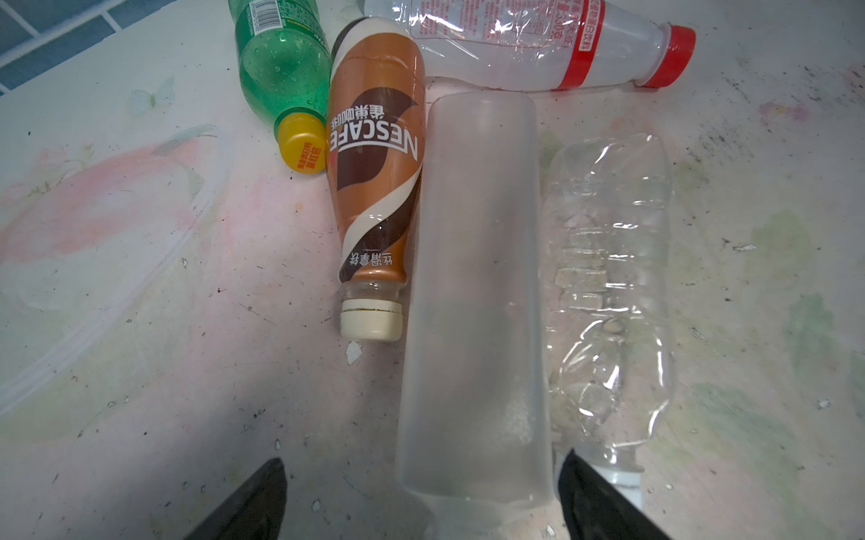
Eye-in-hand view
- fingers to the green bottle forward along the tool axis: 162 mm
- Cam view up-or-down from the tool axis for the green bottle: up
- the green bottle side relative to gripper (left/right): left
